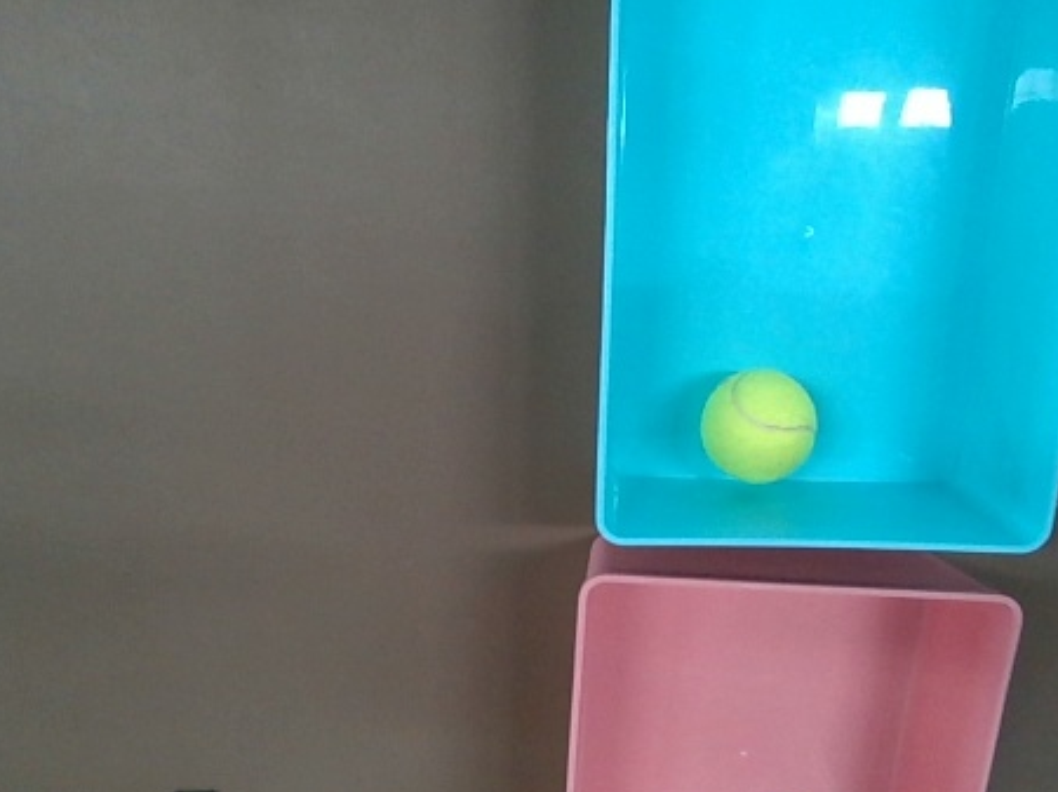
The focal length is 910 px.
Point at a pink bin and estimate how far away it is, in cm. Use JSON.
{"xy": [835, 682], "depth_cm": 61.1}
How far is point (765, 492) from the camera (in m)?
0.557
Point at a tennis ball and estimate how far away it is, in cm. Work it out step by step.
Location: (762, 412)
Opposite edges: (718, 466), (798, 386)
Size in the image = √((798 − 718)² + (466 − 386)²) = 113 px
Physical size ≈ 6.3 cm
Distance = focal length × physical size / size in the image = 910 × 6.3 / 113 = 50.7 cm
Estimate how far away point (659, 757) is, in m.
0.629
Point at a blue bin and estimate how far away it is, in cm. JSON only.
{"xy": [866, 113], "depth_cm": 51.5}
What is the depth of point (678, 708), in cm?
61.8
